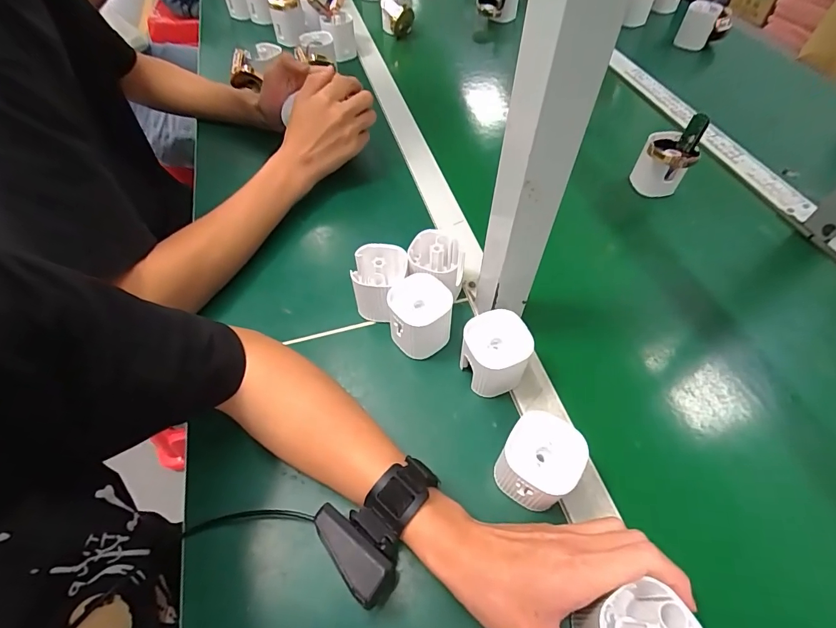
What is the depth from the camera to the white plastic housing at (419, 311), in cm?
41.0
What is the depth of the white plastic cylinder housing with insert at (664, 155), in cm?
52.2
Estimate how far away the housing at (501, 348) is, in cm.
38.4
